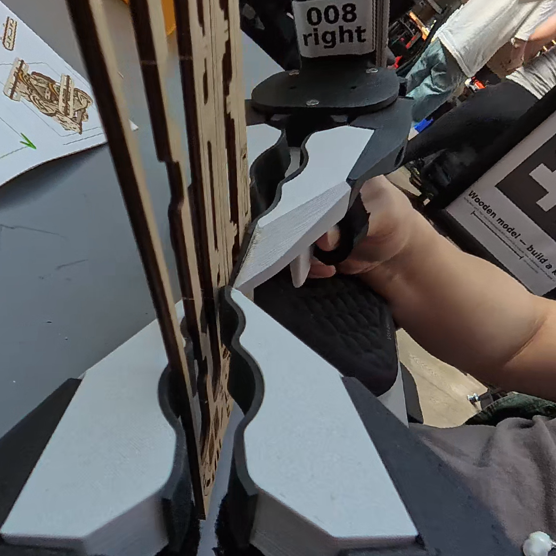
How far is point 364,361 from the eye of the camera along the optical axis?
0.272m

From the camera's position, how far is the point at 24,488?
62mm

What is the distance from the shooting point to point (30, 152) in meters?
0.197

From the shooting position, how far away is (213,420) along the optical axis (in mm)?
134

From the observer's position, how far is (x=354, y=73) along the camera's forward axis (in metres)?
0.244

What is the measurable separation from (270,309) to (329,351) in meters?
0.046

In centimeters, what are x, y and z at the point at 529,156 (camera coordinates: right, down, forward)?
(34.1, -15.8, 68.9)

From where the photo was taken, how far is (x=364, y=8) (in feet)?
0.755

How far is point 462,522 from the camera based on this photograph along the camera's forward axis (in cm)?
6.6

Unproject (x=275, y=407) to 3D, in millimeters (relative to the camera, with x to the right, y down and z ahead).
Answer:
(-1, 27, 85)

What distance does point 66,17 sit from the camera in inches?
12.49

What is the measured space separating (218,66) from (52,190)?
137mm

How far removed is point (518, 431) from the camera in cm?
36.5

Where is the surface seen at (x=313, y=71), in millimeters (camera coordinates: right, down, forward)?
(16, -108, 253)
